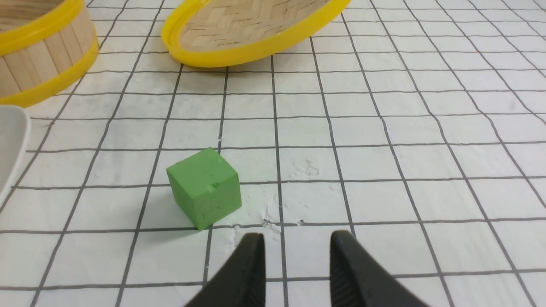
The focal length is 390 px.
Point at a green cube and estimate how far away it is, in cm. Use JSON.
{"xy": [205, 187], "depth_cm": 24.2}
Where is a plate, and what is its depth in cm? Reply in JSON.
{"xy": [11, 145], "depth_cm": 29.1}
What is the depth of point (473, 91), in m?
0.384
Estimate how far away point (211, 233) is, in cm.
25.8
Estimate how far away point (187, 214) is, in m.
0.263
